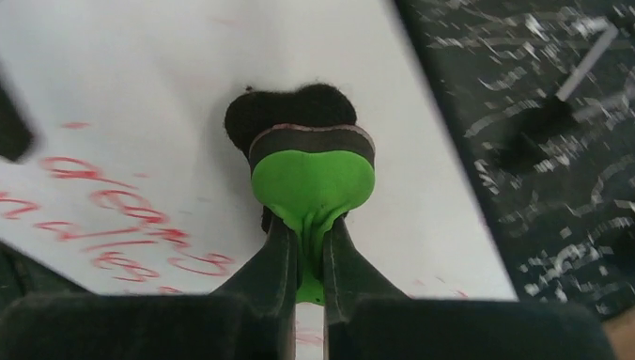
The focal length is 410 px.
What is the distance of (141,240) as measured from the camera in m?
0.176

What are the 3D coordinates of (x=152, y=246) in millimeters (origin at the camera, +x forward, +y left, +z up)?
(179, 72, -29)

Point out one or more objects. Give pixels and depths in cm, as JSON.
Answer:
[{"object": "green eraser", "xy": [311, 175], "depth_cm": 11.2}]

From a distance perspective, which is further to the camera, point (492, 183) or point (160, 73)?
point (492, 183)

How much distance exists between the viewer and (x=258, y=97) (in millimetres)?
114

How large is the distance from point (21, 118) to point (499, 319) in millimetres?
149

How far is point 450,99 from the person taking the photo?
329 millimetres

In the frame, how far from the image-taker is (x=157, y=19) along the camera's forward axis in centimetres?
10.1

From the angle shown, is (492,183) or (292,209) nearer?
(292,209)

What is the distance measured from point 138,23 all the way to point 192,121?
0.032m

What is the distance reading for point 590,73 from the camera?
346 millimetres

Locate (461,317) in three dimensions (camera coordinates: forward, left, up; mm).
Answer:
(34, -12, -11)

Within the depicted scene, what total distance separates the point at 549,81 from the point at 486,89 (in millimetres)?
60

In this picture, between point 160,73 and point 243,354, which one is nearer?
point 243,354

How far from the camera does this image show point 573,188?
36.2 cm

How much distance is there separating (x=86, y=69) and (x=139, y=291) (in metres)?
0.134

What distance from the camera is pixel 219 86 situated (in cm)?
11.4

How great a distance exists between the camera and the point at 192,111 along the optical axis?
0.122 m
